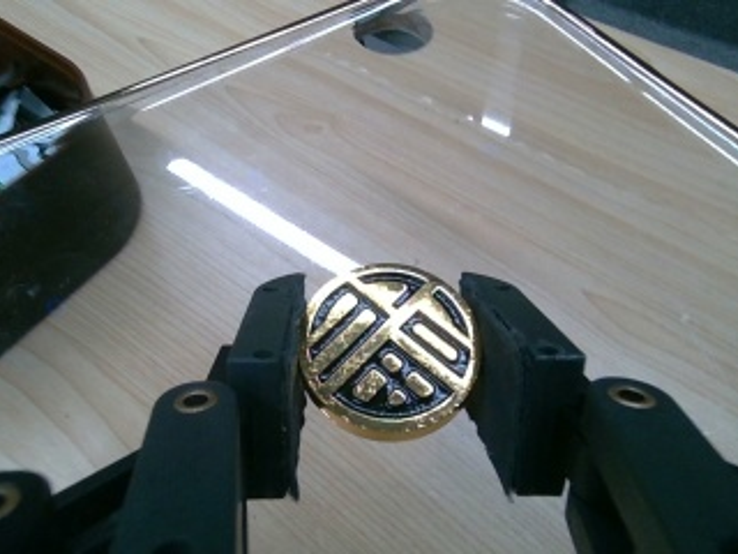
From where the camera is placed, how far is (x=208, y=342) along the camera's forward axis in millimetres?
206

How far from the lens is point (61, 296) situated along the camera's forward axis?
208mm

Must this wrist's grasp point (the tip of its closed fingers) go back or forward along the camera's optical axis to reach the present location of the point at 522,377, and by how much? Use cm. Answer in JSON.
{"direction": "back", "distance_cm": 3.9}

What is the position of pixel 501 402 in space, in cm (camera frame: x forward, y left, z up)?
(8.1, -2.1, -2.0)

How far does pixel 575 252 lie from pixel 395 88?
0.445 ft

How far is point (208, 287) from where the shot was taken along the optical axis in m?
0.218

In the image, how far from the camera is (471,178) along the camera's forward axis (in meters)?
0.257

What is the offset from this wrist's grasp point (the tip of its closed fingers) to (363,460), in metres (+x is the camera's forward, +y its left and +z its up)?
(0.073, 0.004, -0.062)

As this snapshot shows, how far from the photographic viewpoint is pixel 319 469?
183 mm

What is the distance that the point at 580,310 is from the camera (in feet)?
0.731

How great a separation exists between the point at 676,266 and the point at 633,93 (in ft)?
0.382

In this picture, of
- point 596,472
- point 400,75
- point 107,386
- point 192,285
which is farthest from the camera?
point 400,75

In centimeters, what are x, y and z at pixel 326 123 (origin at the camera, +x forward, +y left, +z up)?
(27.3, 2.4, 8.4)

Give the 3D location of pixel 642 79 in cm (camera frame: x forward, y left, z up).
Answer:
(30.2, -15.9, 11.5)

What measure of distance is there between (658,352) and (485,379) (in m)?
0.162

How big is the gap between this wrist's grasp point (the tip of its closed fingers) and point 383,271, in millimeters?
19

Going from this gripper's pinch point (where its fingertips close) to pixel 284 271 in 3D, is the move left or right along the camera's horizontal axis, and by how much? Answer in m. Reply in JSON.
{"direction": "left", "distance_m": 0.040}

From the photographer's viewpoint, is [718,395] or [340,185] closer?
[718,395]

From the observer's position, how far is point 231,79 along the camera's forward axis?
287 millimetres

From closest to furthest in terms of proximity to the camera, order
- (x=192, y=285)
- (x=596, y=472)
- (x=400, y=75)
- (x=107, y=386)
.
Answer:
(x=596, y=472) < (x=107, y=386) < (x=192, y=285) < (x=400, y=75)

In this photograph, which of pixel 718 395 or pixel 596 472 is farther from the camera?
pixel 718 395

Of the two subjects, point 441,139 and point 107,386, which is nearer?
point 107,386

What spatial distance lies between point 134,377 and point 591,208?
0.223 meters

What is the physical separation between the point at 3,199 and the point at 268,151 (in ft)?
0.419

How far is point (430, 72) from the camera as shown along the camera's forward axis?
297 mm

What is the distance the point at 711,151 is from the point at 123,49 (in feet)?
1.116

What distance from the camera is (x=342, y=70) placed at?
29.5cm
